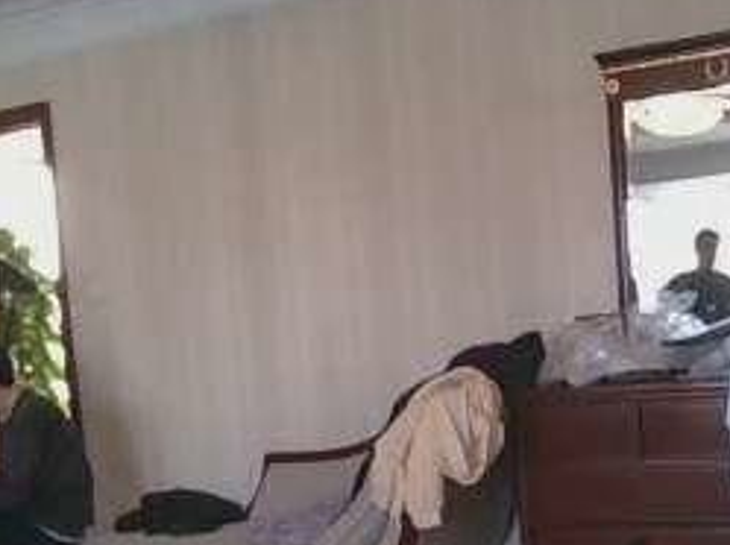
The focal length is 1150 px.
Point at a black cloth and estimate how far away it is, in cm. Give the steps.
Position in the image: (36, 482)
Edge pixels: (15, 516), (47, 400)
Apparent size = √((47 − 15)² + (516 − 400)²) = 120 px
Real size ≈ 42.4 cm
Depth = focal length × real size / apparent size = 1150 × 42.4 / 120 = 406.3 cm
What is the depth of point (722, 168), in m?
3.529
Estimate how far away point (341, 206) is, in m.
4.198
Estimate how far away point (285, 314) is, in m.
4.367
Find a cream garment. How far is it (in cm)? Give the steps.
Position in the image: (441, 438)
Edge pixels: (390, 510), (488, 379)
Apparent size = √((488 − 390)² + (510 − 379)²) = 164 px
Real size ≈ 47.5 cm
Depth = focal length × real size / apparent size = 1150 × 47.5 / 164 = 333.1 cm
